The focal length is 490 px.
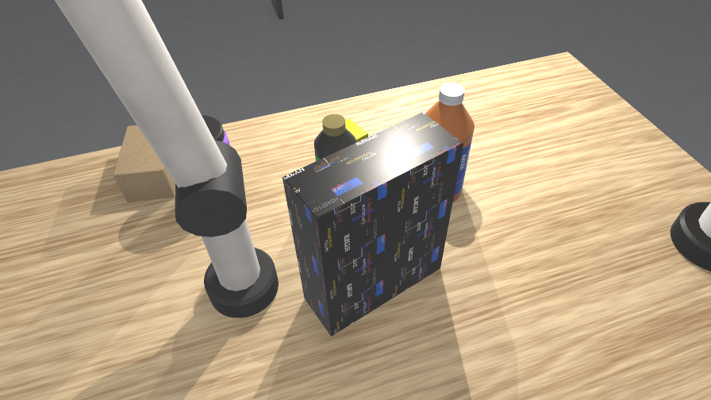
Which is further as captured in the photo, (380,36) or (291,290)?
(380,36)

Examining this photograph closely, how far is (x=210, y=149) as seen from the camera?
0.430m

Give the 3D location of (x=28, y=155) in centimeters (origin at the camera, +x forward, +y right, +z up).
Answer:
(213.2, -141.4, 19.4)

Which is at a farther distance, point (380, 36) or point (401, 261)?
point (380, 36)

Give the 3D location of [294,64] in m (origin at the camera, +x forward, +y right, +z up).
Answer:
(2.574, -0.322, 0.708)

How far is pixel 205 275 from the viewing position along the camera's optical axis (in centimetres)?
58.6

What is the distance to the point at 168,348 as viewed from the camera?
55.9 centimetres

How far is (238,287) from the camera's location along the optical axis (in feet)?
1.850

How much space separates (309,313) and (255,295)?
0.069 meters

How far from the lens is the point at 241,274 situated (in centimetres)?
54.8

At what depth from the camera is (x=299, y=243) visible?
49.8 cm

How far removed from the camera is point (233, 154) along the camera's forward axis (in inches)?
19.14

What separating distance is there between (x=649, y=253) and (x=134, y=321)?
0.647 meters

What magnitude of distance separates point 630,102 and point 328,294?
2.291m

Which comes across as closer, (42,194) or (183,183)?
(183,183)

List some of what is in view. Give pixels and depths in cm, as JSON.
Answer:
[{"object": "box", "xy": [141, 170], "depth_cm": 67.7}]

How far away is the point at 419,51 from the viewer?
2.633 m

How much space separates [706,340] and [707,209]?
0.530 feet
